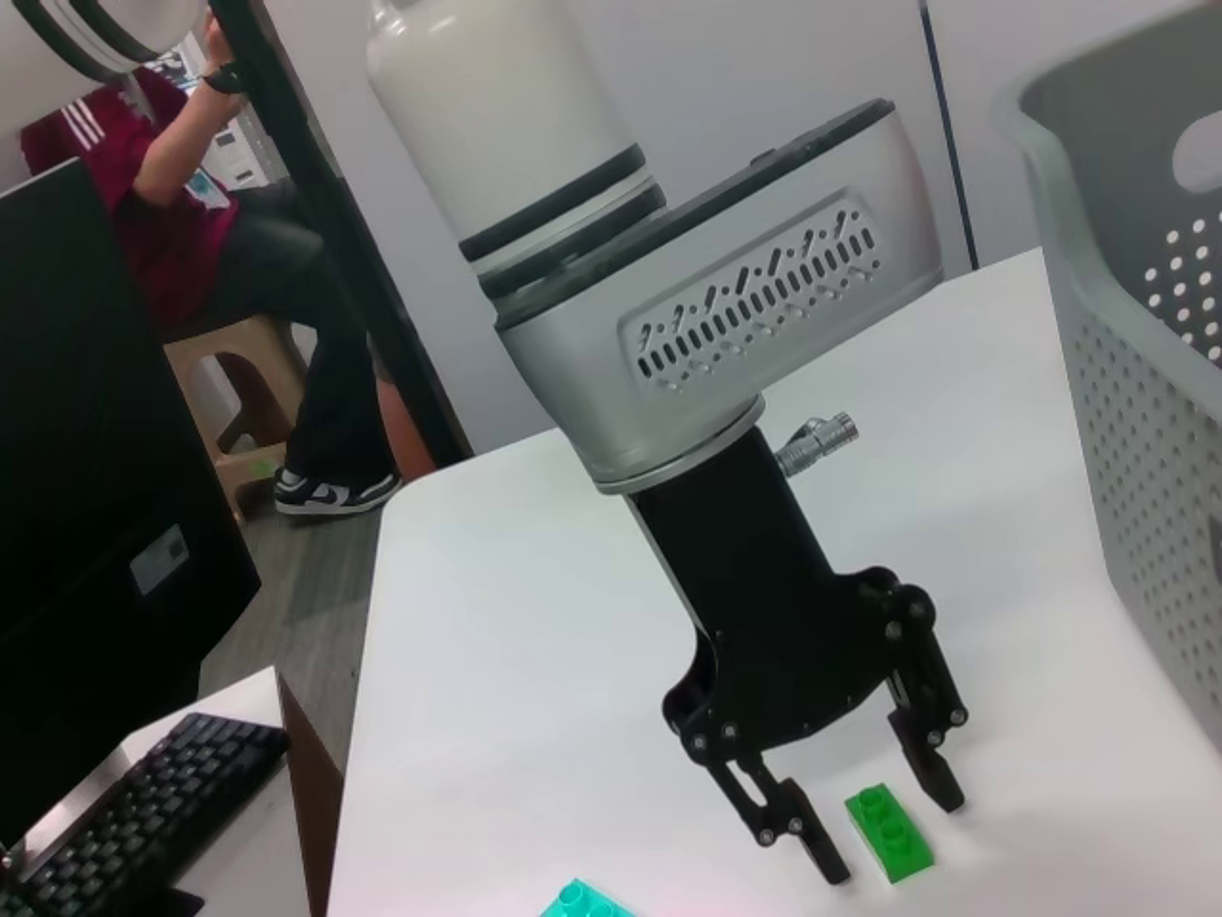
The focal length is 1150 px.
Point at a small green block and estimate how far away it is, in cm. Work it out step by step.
Position in the image: (902, 851)
Opposite edges: (865, 791), (915, 872)
Apparent size = √((915 − 865)² + (872 − 791)²) = 95 px
Actual size ≈ 2.9 cm
Depth = focal length × actual size ÷ apparent size = 1150 × 2.9 ÷ 95 = 35.1 cm
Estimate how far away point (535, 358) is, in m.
0.282
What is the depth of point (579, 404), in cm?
28.4
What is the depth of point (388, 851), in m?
0.456
